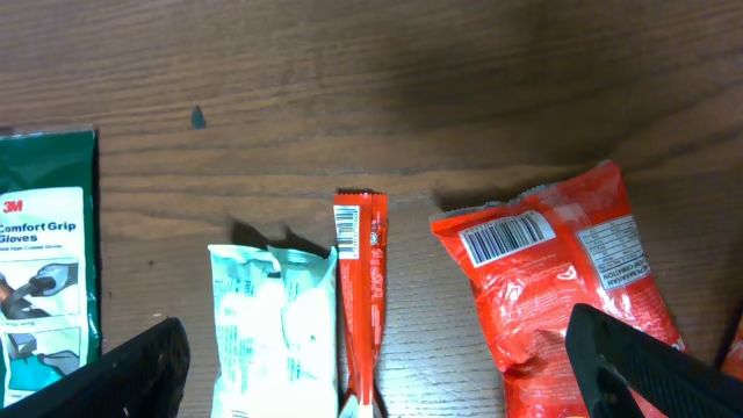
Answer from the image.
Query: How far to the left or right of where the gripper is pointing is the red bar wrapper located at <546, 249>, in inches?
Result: right: 3.5 inches
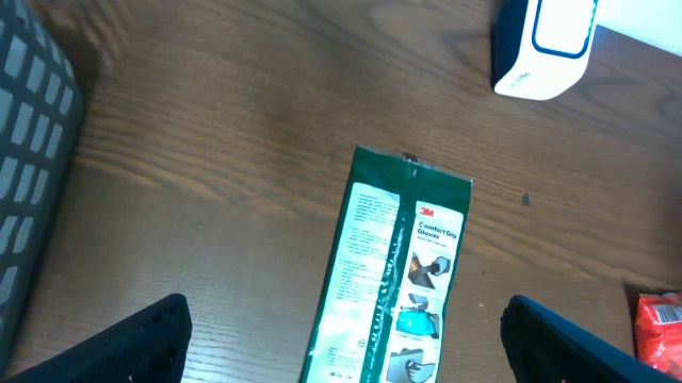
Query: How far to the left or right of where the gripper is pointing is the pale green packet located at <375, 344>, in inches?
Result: right: 1.2 inches
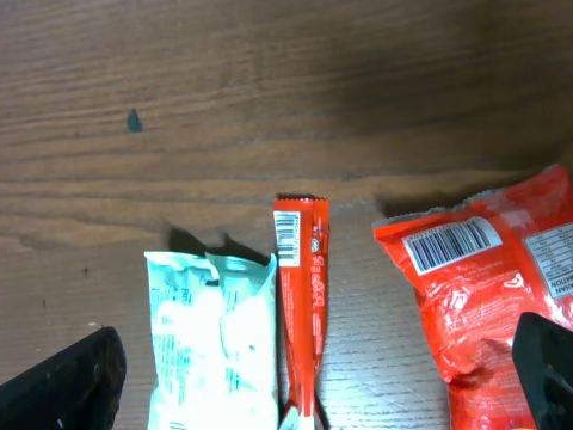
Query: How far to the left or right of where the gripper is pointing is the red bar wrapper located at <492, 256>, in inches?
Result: right: 3.5 inches
